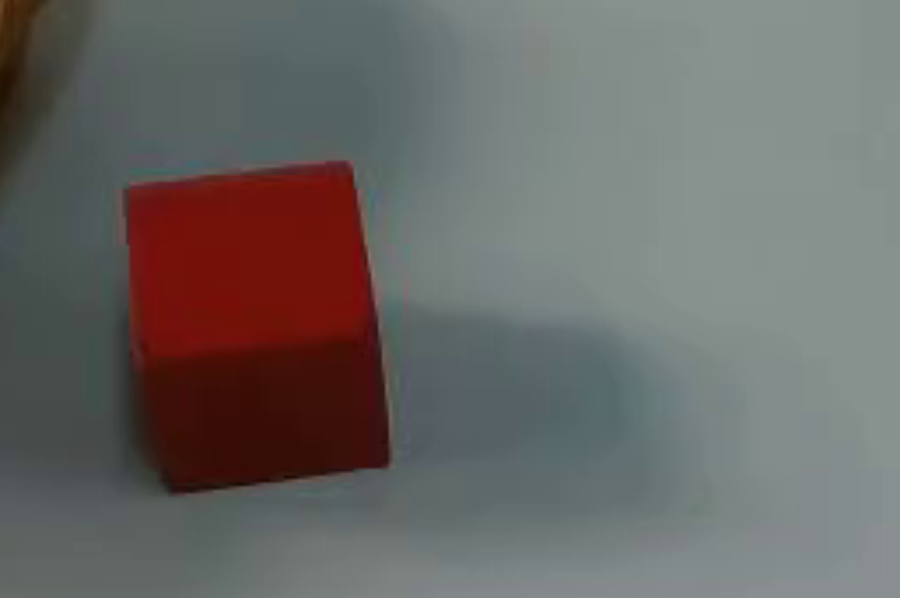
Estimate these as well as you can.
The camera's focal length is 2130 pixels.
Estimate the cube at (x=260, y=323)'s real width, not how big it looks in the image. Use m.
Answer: 0.050 metres.
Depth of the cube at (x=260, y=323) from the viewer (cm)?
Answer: 42.6 centimetres.
